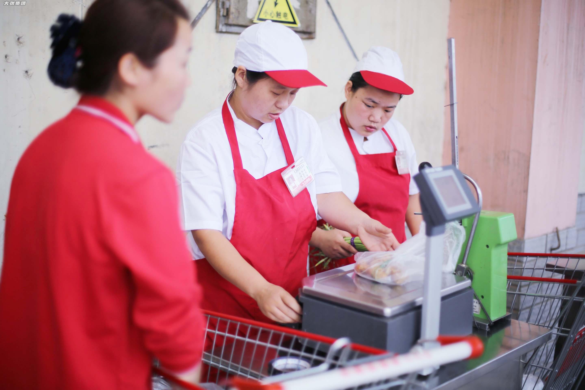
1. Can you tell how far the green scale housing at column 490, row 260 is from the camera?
1.76 m
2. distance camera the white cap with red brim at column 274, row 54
1.79 m
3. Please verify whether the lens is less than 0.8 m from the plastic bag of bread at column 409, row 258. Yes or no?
no
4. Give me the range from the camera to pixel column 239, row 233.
1.86 m
